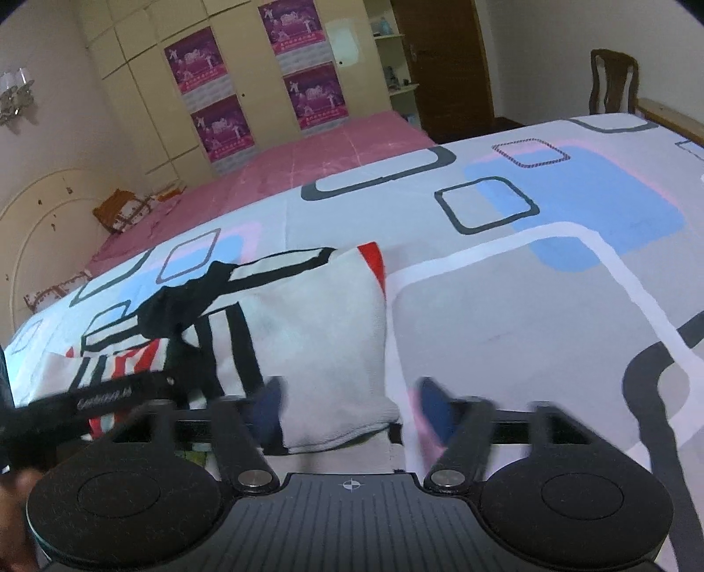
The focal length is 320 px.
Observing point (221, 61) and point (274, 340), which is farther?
point (221, 61)

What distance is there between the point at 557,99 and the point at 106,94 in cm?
342.6

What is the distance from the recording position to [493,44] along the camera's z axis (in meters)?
2.099

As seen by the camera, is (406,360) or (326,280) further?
(326,280)

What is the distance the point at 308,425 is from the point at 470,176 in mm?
403

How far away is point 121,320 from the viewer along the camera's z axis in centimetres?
42.3

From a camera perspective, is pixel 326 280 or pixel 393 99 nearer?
pixel 326 280

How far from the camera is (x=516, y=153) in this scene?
458 millimetres

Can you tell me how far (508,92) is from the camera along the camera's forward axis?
7.613 feet

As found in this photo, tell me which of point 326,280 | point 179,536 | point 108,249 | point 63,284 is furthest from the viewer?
point 108,249

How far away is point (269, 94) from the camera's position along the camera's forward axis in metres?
2.008

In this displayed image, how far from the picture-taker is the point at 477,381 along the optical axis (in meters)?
0.218

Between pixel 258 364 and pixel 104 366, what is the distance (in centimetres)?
24.2

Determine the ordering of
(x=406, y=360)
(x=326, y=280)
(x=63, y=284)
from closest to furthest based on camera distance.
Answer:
(x=406, y=360) < (x=326, y=280) < (x=63, y=284)

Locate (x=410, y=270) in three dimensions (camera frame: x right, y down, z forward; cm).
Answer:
(6.2, -3.5, 31.9)

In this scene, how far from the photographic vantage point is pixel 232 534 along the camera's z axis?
4.2cm

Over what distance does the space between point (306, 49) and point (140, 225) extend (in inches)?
65.56

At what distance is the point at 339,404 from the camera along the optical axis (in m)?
0.235

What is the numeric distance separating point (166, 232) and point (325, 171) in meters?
0.833

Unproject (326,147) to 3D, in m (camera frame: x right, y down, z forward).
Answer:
(-0.104, -0.798, 1.529)

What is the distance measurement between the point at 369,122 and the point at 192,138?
4.466 feet

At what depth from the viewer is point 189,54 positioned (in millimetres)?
1661

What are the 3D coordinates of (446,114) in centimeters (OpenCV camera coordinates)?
(92.8, -178.4, 261.7)
